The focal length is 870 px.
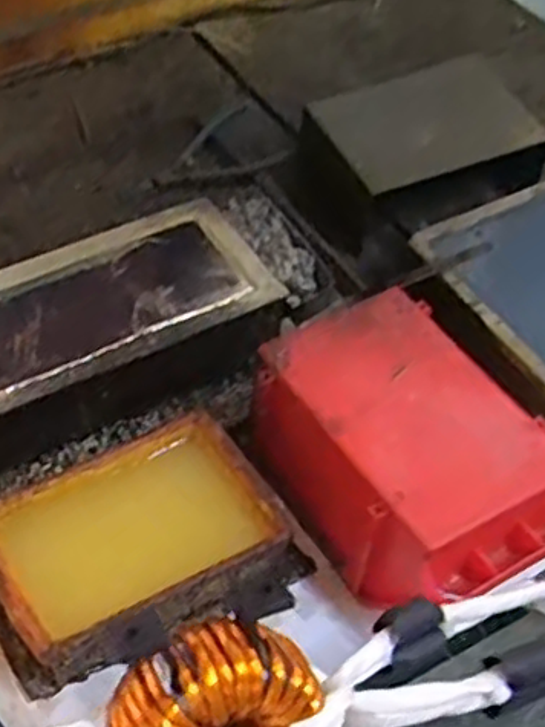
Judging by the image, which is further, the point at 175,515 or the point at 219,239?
the point at 219,239

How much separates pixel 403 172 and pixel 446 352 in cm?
32.6

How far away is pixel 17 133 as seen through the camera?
1030 millimetres

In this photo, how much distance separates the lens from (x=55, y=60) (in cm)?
112.3

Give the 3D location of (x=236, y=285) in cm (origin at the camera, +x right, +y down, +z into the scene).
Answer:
(-3.1, -6.2, 75.4)

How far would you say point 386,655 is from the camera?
0.350 m

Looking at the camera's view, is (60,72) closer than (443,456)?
No

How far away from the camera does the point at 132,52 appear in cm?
115.6

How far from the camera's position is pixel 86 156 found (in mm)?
1005

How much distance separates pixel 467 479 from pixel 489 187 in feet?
1.697

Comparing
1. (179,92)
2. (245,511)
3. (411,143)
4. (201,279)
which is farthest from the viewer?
(179,92)

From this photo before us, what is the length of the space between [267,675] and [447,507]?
31.6cm

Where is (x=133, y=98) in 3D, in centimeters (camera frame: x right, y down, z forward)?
(-16.5, -30.2, 108.3)

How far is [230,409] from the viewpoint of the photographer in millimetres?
781

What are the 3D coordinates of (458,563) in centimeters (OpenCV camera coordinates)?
(13.0, 14.2, 60.7)

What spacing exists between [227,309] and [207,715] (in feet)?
1.583

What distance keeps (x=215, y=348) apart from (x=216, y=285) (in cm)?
5.4

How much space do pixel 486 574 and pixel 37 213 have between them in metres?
0.597

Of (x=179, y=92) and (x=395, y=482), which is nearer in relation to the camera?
(x=395, y=482)

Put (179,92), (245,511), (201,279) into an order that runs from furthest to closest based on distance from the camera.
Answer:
(179,92) → (201,279) → (245,511)

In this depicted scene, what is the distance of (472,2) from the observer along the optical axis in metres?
1.325

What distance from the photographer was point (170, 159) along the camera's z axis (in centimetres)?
99.4

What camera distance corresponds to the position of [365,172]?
919 millimetres
